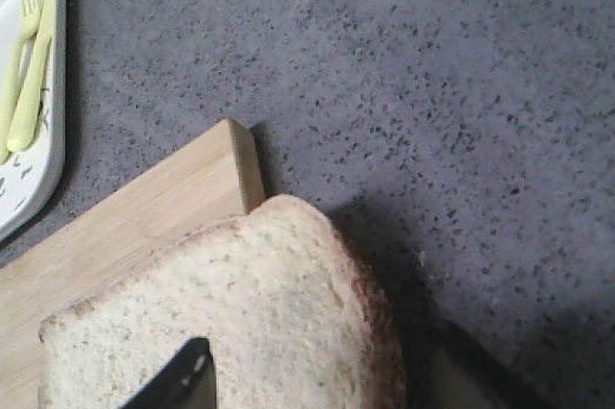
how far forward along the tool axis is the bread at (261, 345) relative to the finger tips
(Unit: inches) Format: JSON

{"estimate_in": 1.9}

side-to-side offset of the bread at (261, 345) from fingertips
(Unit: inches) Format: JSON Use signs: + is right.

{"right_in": -0.8}

